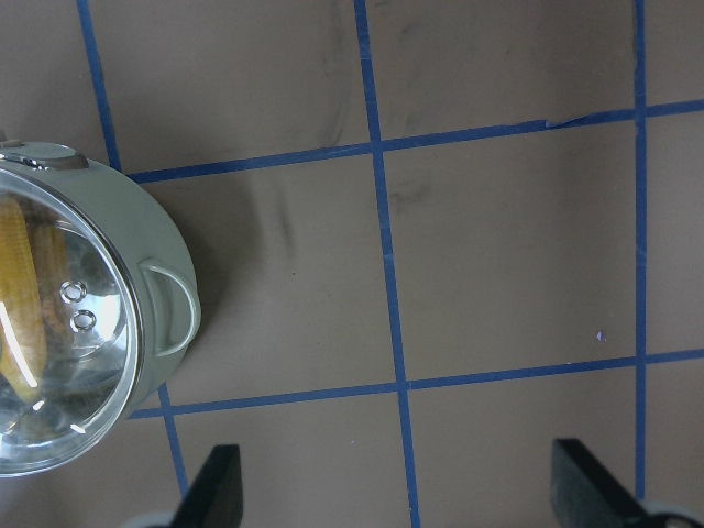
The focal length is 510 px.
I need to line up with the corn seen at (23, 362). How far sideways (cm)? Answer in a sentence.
Relative to the jaws, the side-to-side position of the corn seen at (23, 362) is 28.8 centimeters left.
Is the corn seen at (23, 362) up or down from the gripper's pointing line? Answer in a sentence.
For pointing at the corn seen at (23, 362), the required vertical shift in the tool frame is down.
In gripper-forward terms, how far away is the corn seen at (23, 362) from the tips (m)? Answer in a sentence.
Measured along the approach axis, the fingertips are short of the corn seen at (23, 362) by 0.260 meters.
